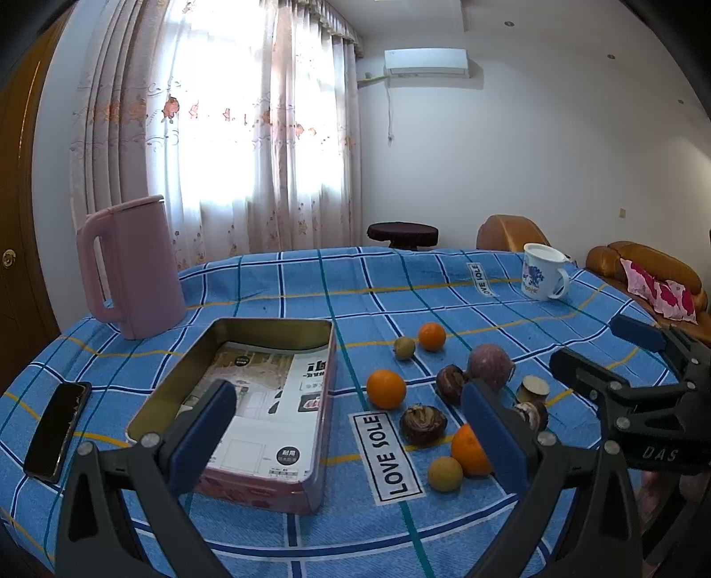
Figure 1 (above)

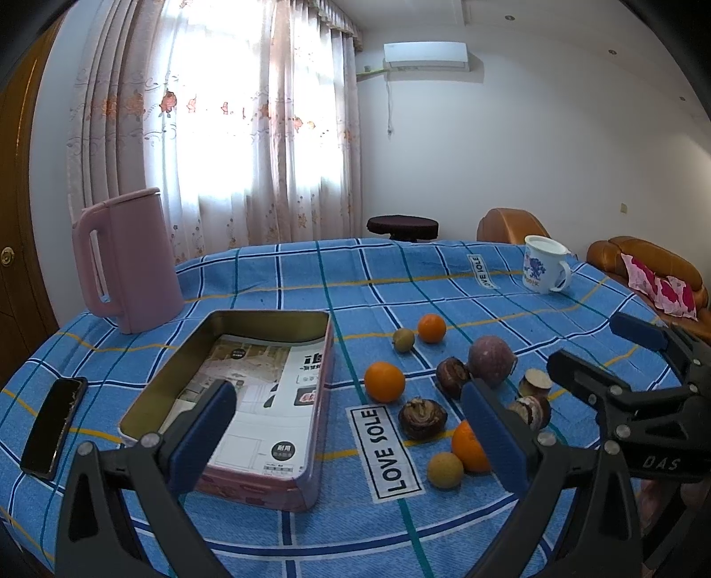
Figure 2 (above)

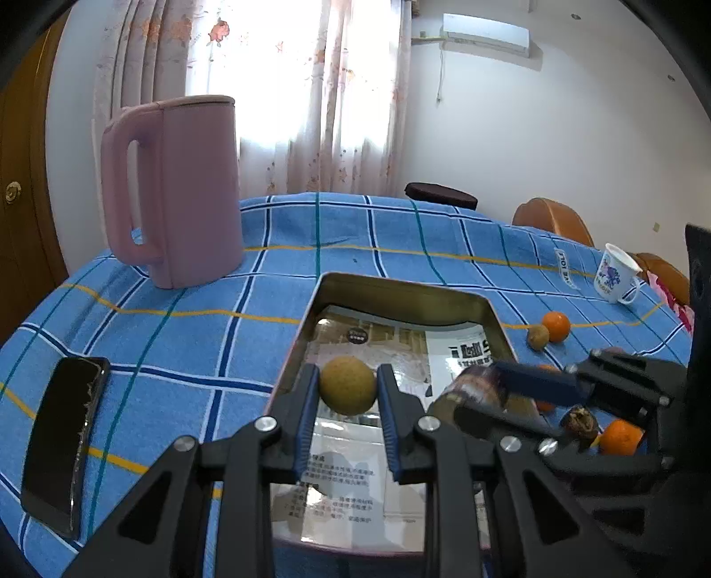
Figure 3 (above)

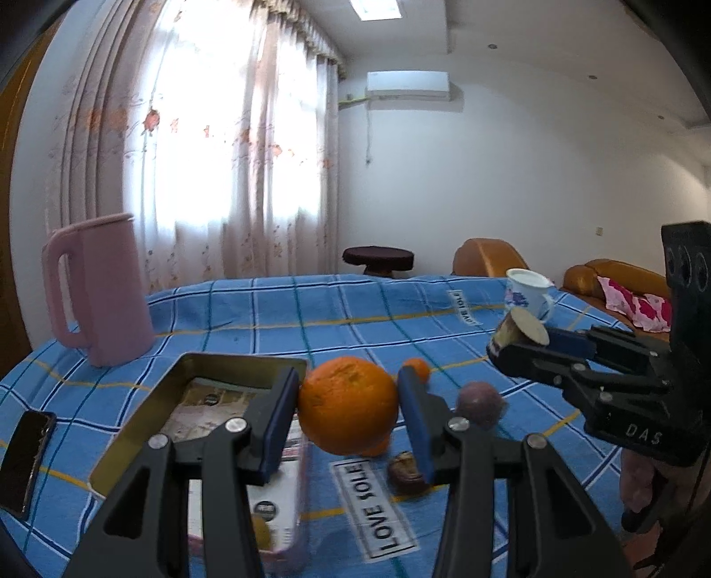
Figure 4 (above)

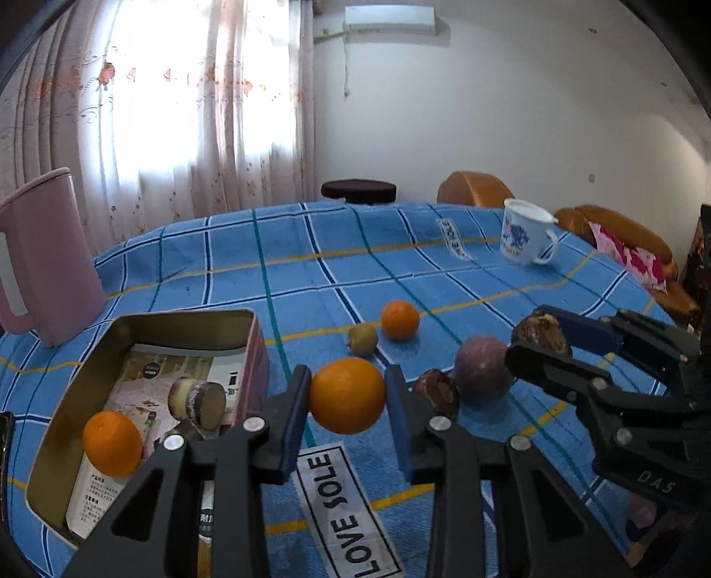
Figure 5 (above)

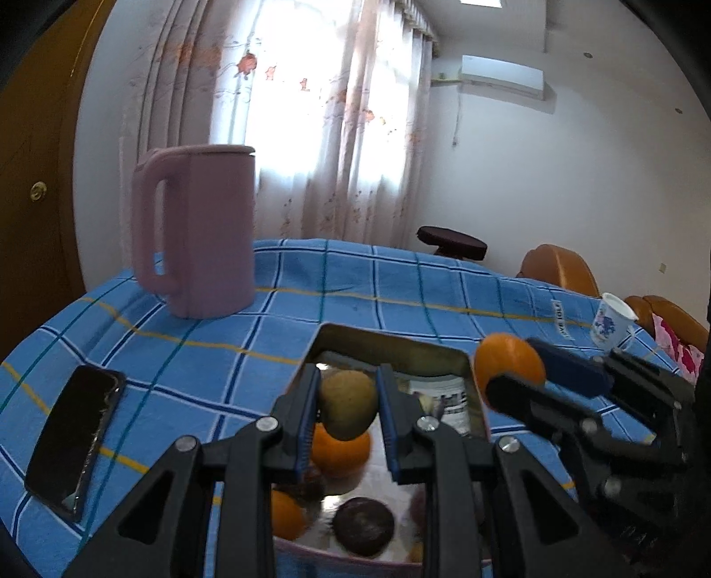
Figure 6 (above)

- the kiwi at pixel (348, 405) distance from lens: 9.9 cm.
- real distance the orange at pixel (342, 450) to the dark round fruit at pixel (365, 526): 5.2 cm.
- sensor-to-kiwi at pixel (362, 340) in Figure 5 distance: 21.8 cm.
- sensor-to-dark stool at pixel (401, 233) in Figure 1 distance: 208.1 cm.
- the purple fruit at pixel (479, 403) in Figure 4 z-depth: 21.1 cm.
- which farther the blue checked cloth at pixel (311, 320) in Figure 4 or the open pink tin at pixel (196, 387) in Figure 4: The blue checked cloth.
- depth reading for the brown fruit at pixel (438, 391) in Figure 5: 16.4 cm.
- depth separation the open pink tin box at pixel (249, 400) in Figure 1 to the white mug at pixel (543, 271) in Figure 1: 18.1 cm.
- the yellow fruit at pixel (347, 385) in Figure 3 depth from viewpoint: 10.9 cm.
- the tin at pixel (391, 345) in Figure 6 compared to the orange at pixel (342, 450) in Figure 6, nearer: The orange.
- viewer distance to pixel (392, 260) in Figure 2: 49.6 cm.
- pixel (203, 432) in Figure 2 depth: 7.6 cm.
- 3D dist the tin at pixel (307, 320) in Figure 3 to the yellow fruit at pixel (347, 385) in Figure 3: 8.2 cm.
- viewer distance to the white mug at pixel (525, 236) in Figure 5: 37.5 cm.
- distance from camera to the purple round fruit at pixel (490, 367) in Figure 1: 22.9 cm.
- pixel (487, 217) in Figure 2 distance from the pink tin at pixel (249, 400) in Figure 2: 195.3 cm.
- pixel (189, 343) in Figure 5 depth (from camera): 21.2 cm.
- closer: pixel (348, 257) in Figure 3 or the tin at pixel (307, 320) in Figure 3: The tin at pixel (307, 320) in Figure 3.
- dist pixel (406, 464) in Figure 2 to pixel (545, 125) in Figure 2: 292.0 cm.
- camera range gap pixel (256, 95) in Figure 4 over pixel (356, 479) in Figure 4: 96.4 cm.
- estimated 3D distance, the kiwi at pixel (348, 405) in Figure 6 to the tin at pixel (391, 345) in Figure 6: 16.6 cm.
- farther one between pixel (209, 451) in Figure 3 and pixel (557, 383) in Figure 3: Pixel (557, 383) in Figure 3.
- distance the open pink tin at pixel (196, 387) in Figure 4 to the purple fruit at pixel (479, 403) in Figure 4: 29.5 cm.
